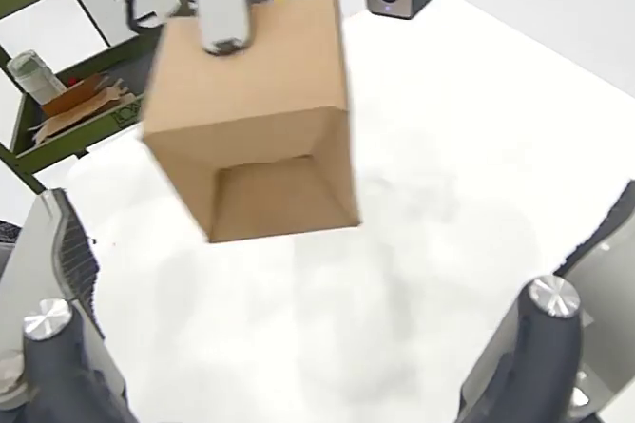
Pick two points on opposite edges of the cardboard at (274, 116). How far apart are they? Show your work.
Actual size ≈ 7.8 cm
Opposite edges: (143, 131), (348, 108)
Size in pixels = sqrt((348 - 143)^2 + (131 - 108)^2) = 206 px
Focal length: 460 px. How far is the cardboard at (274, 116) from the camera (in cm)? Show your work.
Depth = focal length * actual size / size in pixels = 460 * 7.8 / 206 = 17.4 cm
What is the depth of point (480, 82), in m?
0.492
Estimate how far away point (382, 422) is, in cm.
30.4
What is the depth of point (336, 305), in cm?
37.3
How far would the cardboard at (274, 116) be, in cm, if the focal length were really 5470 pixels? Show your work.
Depth = focal length * actual size / size in pixels = 5470 * 7.8 / 206 = 207.1 cm
